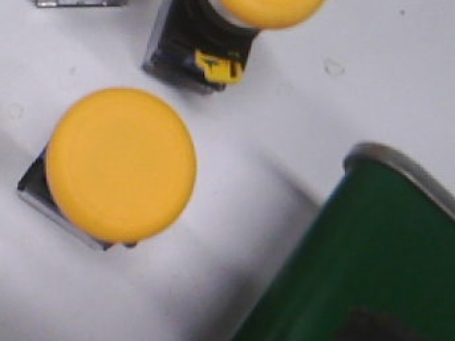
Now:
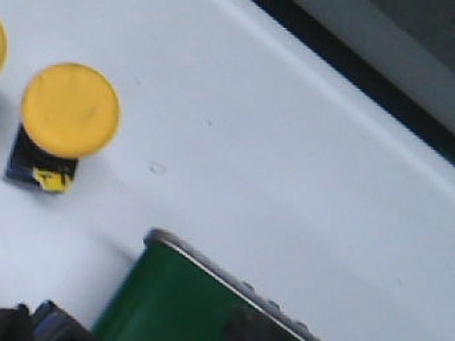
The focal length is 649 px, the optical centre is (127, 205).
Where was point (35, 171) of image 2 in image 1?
[197, 55]
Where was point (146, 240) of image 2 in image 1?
[351, 159]
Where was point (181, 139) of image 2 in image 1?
[366, 33]
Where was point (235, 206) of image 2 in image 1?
[430, 124]
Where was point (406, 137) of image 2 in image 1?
out of view
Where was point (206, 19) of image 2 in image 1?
out of view
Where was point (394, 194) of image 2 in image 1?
out of view
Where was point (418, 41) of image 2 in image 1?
out of view
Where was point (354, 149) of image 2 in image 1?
out of view
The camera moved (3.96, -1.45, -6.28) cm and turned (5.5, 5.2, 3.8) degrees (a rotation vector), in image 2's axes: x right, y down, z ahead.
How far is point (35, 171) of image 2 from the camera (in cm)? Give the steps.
In image 1: (197, 55)
Lens distortion: small
Corrected for the turn = (197, 55) rotated by (-5.5, -5.2, -3.8) degrees = (129, 118)
Shift in x = 129 − 35 = 94 px
Pixels from centre = 129 − 127 = 2 px
Depth = (focal length × move right − pixels from centre × move ahead) / shift = (649 × 3.96 − 2 × (-6.28)) / 94 = (2570.04 − (-12.56)) / 94 = 2582.6 / 94 = 27.5 cm
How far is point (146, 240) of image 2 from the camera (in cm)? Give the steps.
In image 1: (351, 159)
Lens distortion: small
Corrected for the turn = (351, 159) rotated by (-5.5, -5.2, -3.8) degrees = (285, 209)
Shift in x = 285 − 146 = 139 px
Pixels from centre = 285 − 127 = 158 px
Depth = (focal length × move right − pixels from centre × move ahead) / shift = (649 × 3.96 − 158 × (-6.28)) / 139 = (2570.04 − (-992.24)) / 139 = 3562.28 / 139 = 25.6 cm
